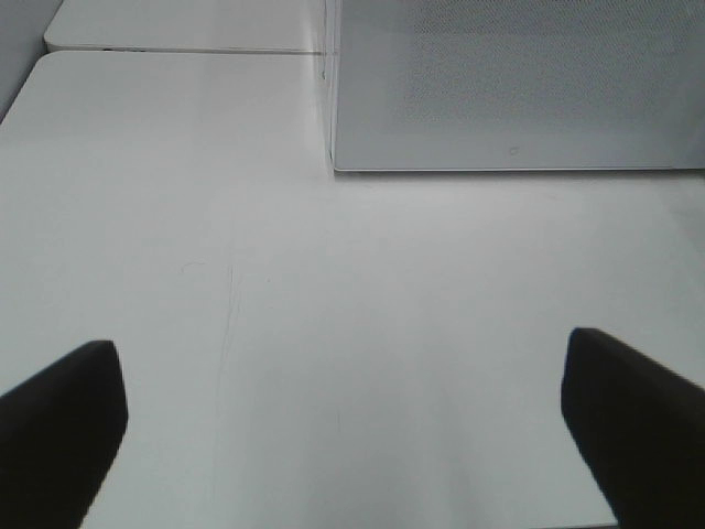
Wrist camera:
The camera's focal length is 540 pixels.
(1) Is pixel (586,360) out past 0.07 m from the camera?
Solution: yes
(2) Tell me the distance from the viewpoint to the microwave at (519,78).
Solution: 45.2 cm
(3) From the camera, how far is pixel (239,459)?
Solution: 34.6 cm
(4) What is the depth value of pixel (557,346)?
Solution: 41.3 cm
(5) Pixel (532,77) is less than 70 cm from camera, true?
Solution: yes
